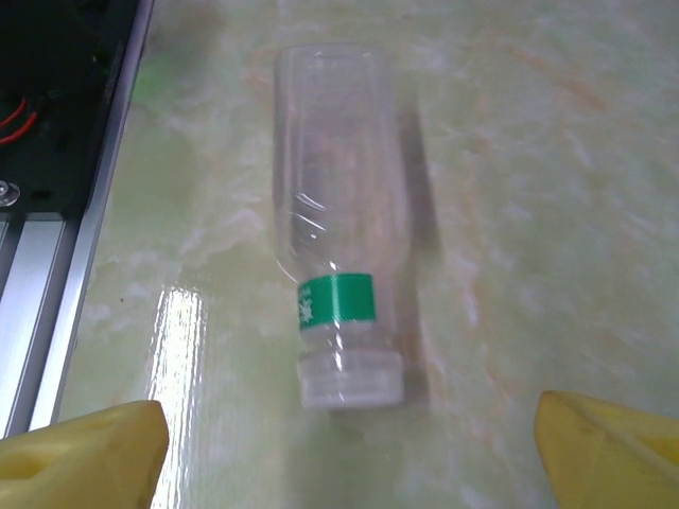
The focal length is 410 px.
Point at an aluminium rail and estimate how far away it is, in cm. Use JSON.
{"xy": [53, 266], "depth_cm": 20.8}
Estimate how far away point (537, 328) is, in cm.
20.0
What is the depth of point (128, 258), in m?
0.210
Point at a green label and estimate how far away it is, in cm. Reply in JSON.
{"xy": [337, 300], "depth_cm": 15.4}
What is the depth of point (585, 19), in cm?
28.7
